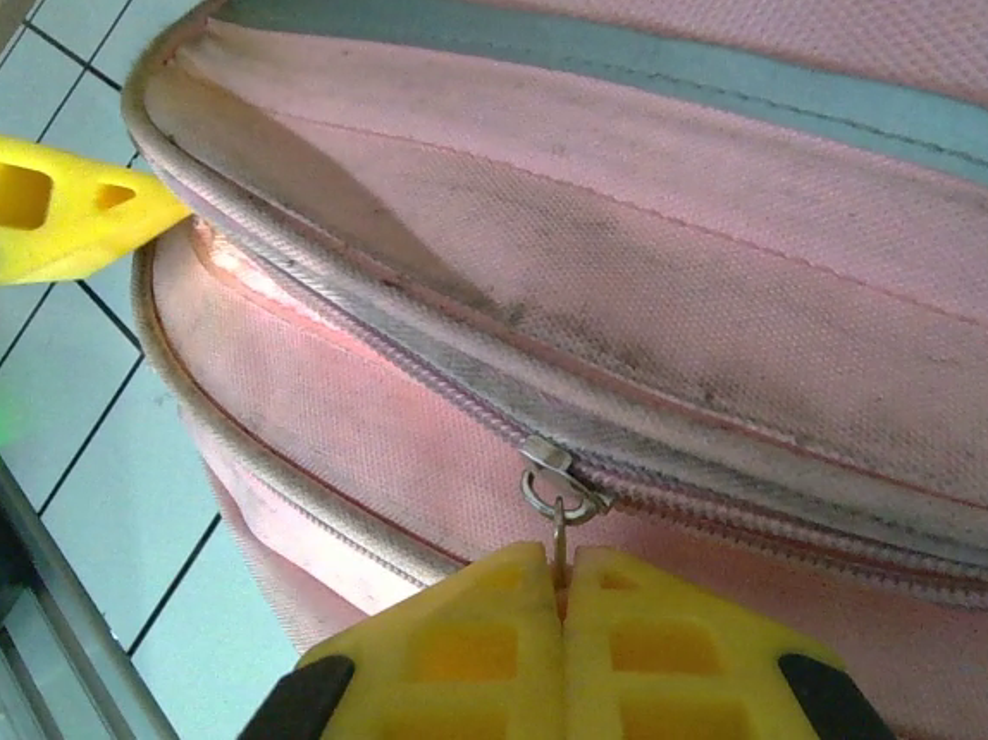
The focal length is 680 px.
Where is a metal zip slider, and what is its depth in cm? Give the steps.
Location: (548, 463)
Endpoints: (520, 449), (589, 518)
Size in the image = sqrt((589 - 520)**2 + (518 - 449)**2) = 98 px
True size ~ 1.3 cm
Depth = focal length * true size / size in the image = 680 * 1.3 / 98 = 9.0 cm
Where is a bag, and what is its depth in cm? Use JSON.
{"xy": [677, 222], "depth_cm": 9.4}
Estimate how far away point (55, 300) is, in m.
0.379
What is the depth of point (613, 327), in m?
0.089
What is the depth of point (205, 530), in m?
0.291
